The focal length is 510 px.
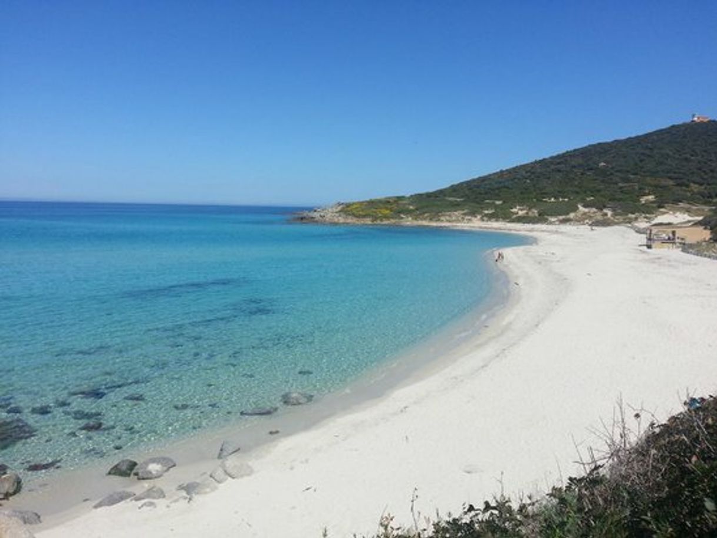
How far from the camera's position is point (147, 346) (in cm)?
1527

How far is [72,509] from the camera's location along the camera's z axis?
746 centimetres

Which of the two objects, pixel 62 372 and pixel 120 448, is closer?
pixel 120 448

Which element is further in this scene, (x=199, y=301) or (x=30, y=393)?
(x=199, y=301)

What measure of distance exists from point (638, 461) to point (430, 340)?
38.1 ft

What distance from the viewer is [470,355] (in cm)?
1390

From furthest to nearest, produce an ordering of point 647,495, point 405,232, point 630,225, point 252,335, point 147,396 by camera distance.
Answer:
point 405,232
point 630,225
point 252,335
point 147,396
point 647,495

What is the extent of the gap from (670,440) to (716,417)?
1.37 feet

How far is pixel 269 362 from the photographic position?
13.8 m

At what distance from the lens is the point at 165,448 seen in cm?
927

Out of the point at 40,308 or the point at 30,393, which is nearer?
the point at 30,393

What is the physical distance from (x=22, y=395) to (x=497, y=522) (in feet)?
37.2

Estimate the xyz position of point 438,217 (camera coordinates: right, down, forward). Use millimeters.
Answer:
(12322, -7944, 79250)

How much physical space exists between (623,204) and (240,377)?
66.3m

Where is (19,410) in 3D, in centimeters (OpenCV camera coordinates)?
(-703, 294, 1065)

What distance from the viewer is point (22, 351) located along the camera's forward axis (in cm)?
1446

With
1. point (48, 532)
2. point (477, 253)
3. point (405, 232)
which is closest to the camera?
point (48, 532)

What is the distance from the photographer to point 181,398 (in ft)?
37.2

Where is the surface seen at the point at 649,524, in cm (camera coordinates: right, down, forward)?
(192, 168, 338)

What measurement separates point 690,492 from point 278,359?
11671 mm

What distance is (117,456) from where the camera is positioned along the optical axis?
896cm

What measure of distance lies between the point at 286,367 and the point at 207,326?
5489 millimetres

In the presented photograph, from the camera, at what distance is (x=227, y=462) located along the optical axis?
829 centimetres
